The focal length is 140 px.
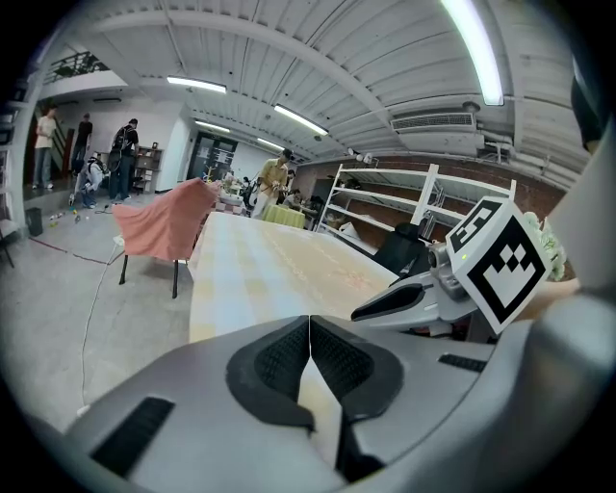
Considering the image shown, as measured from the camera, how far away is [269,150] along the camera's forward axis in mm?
4896

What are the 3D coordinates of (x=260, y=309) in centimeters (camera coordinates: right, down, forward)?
(-5.5, 7.5, 15.7)

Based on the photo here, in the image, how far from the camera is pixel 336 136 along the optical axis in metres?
3.253

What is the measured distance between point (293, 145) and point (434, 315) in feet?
19.260

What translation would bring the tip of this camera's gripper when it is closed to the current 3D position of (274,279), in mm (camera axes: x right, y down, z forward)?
(-60, 2, 116)

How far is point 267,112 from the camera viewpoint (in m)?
2.829

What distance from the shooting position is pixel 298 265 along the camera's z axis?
0.310 meters

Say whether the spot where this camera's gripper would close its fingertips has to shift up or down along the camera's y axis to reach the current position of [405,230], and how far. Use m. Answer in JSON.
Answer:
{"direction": "up", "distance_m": 0.212}

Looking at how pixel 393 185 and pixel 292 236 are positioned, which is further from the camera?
pixel 393 185

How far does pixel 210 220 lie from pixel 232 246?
0.165 metres

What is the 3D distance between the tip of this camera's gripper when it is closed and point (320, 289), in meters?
0.139

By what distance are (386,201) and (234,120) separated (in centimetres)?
512.1

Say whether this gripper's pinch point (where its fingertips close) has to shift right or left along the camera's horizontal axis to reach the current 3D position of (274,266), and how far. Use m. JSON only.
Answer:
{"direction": "left", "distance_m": 0.069}

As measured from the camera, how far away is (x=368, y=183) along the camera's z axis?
295.4cm

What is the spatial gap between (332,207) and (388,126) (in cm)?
183.8

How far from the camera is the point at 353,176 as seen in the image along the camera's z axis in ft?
9.528

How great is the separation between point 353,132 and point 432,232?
2.723m

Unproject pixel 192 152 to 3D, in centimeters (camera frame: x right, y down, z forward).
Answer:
(-436.5, -355.1, 415.8)

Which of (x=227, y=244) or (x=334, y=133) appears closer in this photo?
(x=227, y=244)

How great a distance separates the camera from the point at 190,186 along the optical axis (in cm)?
64.6

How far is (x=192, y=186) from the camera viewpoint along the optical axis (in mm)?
653

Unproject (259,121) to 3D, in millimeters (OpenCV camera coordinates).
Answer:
(-1411, -3651, 3427)

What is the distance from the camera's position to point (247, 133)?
405.0cm

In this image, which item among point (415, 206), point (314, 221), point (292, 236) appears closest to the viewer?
point (292, 236)

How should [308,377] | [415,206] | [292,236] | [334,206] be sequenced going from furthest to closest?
[334,206]
[415,206]
[292,236]
[308,377]

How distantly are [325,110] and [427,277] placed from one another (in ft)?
11.504
